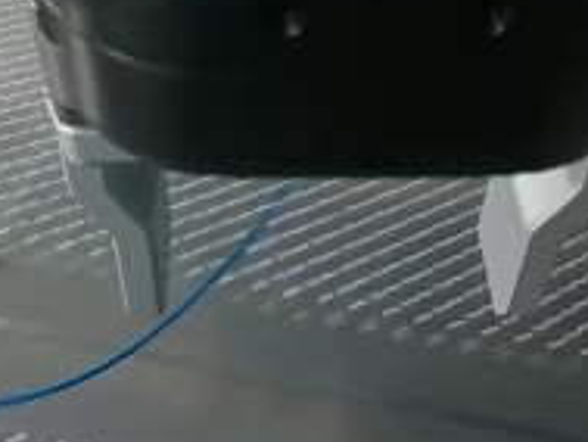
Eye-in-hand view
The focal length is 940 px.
Distance between the spot at 222,197 and the spot at 303,418 please
I need it in centimetres. Just the number. 18.3
Give me the depth of the spot at 231,343. I need it in centimetres. Just the number. 52.1
whether the spot at 222,197 is farther from the viewer than the spot at 303,418
Answer yes or no. Yes.
Distance of the spot at 20,141 from camera < 30 centimetres? Answer yes or no. No.
What's the camera's distance to the spot at 399,412? I need it in centimetres. Just the number. 50.4
